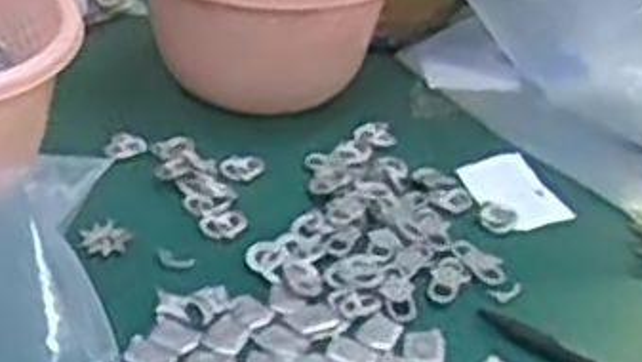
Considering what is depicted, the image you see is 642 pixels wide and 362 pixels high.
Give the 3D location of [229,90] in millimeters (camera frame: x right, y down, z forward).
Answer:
(-49, -48, 658)

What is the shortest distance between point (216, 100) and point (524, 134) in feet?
0.560

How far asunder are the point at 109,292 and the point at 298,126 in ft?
0.576

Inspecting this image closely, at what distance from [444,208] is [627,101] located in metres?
0.154

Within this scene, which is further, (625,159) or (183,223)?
(625,159)

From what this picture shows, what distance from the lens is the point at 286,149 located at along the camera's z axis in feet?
2.120

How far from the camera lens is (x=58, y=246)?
0.461m

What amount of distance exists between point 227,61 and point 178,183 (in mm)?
77

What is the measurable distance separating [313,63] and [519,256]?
144 mm

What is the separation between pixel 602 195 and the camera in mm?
659

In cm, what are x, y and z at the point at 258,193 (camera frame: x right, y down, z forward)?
(-3.1, 0.6, 60.9)

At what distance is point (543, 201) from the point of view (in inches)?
24.93

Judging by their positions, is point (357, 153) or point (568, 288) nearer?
point (568, 288)

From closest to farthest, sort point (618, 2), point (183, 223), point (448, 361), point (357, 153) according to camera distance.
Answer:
1. point (448, 361)
2. point (183, 223)
3. point (357, 153)
4. point (618, 2)

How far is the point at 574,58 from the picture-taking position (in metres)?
0.734

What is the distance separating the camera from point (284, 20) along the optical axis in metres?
0.614

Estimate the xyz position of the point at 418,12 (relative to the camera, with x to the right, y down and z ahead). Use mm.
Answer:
(58, -102, 752)

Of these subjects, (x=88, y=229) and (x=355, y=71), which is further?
(x=355, y=71)

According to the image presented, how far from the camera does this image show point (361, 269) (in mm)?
560

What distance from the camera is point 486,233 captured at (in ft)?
1.987

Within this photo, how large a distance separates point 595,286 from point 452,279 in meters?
0.065

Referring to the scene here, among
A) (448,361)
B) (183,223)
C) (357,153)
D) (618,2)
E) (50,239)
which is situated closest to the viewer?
(50,239)

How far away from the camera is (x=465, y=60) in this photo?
771 mm
